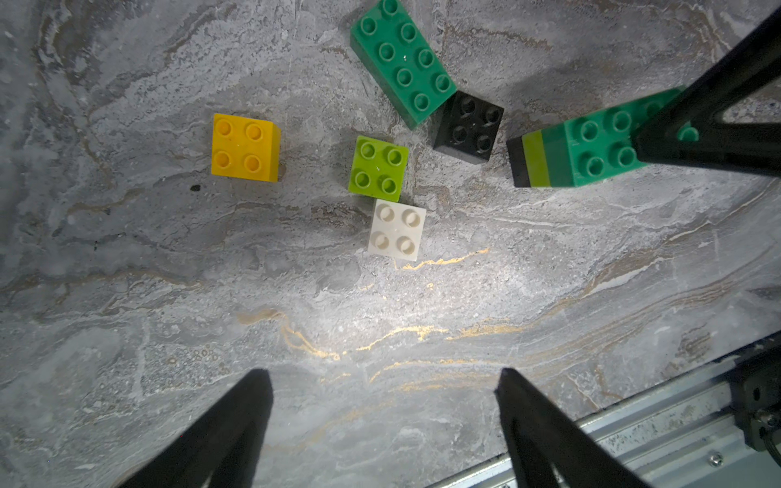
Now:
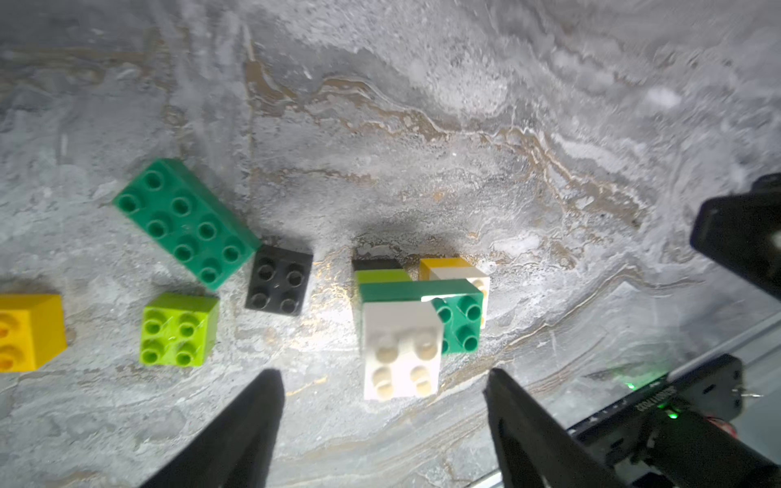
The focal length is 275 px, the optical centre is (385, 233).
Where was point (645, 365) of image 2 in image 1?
out of view
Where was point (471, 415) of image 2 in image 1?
[626, 317]
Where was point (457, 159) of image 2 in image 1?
[627, 31]
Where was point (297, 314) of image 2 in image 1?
[487, 158]
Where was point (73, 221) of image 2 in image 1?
[301, 63]
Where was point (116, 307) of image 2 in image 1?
[320, 148]
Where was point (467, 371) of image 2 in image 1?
[624, 263]
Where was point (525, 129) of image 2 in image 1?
[694, 6]
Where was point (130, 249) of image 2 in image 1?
[339, 93]
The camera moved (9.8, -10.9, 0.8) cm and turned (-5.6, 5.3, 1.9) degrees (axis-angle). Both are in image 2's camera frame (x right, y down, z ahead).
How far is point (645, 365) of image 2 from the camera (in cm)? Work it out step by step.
Match in image 1: out of view, so can't triangulate
Depth by eye: about 25.9 cm
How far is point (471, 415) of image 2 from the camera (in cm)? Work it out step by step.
Match in image 1: (626, 317)
Lens distortion: small, but non-square pixels can throw off triangulation
Depth by eye: about 23.1 cm
